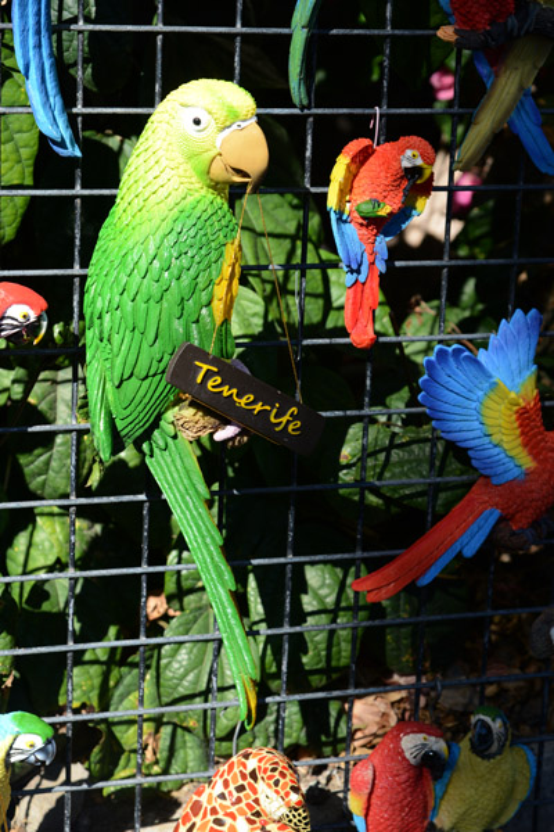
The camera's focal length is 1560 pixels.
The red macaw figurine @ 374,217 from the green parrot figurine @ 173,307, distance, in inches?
5.7
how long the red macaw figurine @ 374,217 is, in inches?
5.1
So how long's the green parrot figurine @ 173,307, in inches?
14.8
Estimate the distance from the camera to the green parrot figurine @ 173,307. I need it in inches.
37.1
